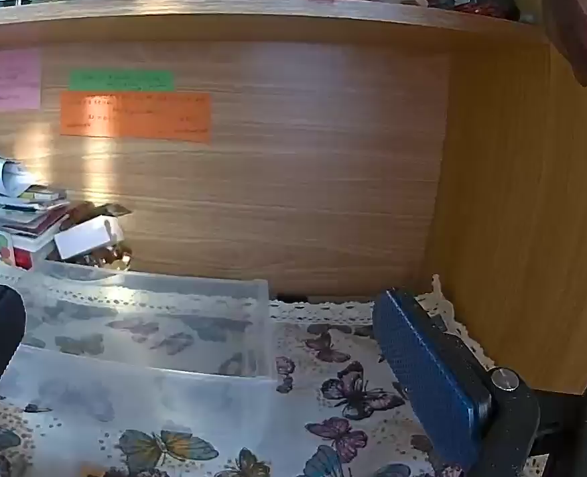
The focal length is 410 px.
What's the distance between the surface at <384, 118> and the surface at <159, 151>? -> Looks like 0.293 m.
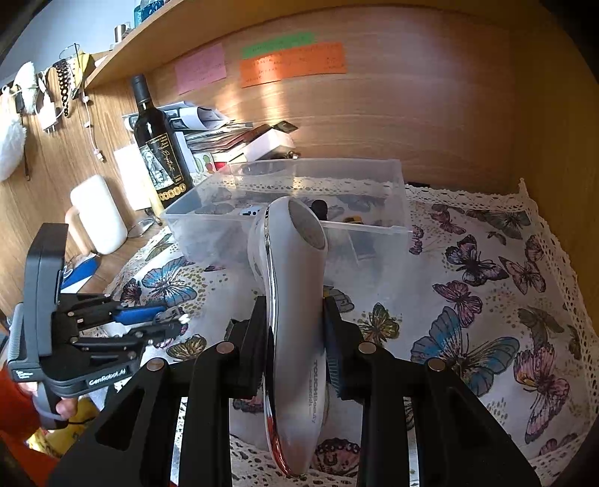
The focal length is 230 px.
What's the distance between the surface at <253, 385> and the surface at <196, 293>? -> Looks like 0.192 m.
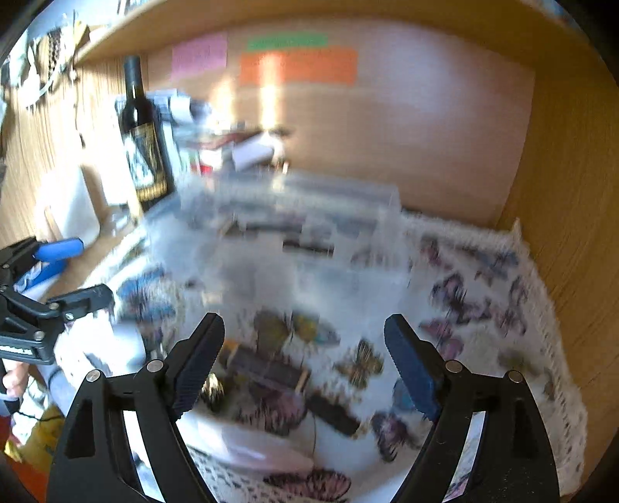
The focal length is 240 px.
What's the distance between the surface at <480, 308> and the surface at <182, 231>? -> Looks like 0.402 m.
